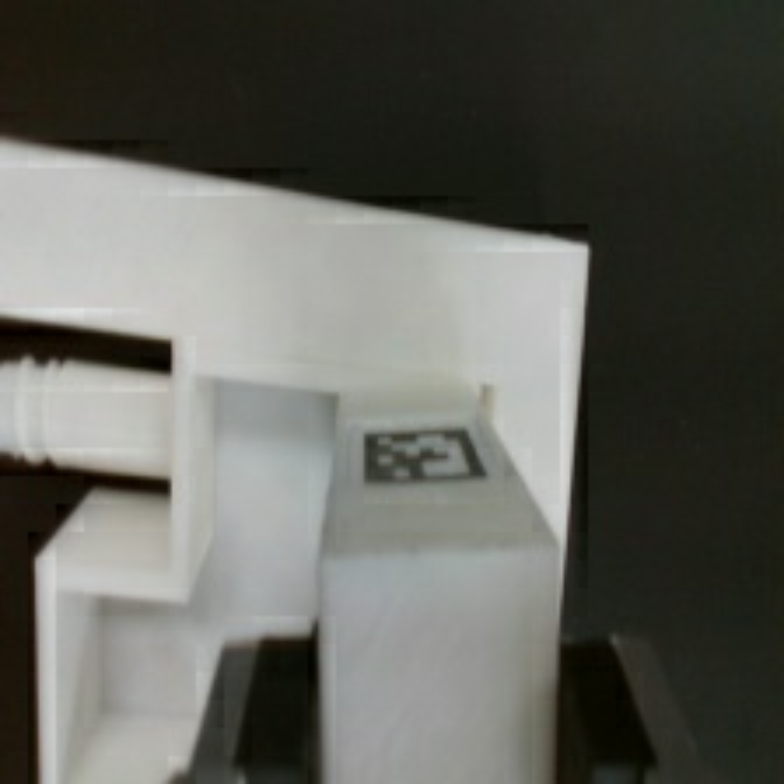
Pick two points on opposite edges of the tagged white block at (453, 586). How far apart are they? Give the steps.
Real span ≈ 2.9 cm
Edge pixels: (323, 586), (558, 586)
Span in the image = 558 - 323 = 235 px
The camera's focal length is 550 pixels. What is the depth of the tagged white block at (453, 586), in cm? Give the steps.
Distance = focal length · real span / span in the image = 550 · 2.9 / 235 = 6.8 cm
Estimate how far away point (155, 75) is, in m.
0.143
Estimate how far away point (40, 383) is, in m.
0.133
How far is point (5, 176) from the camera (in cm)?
11.5
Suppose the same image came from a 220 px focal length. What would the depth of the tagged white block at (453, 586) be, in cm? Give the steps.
Distance = focal length · real span / span in the image = 220 · 2.9 / 235 = 2.7 cm
